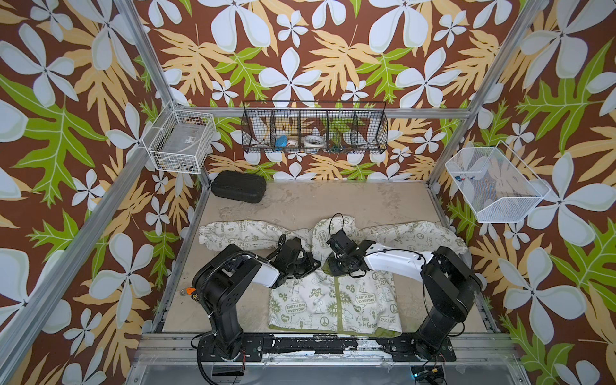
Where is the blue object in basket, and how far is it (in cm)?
(281, 141), 94.7 cm
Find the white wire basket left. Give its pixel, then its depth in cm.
(181, 141), 88.0 cm
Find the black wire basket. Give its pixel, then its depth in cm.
(361, 127), 99.4 cm
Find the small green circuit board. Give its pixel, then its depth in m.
(424, 374), 0.750 m
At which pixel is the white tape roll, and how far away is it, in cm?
(309, 141), 100.1 cm
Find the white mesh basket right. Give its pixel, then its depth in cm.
(498, 187), 82.8 cm
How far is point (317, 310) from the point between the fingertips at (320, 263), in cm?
17.7
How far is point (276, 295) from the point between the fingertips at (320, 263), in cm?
20.7
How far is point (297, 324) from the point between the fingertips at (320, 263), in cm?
23.9
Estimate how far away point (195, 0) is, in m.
0.694
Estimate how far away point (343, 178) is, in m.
1.273
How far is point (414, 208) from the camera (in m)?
1.130
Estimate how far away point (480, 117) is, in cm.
93.5
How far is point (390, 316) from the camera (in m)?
0.794
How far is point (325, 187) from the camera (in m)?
1.223
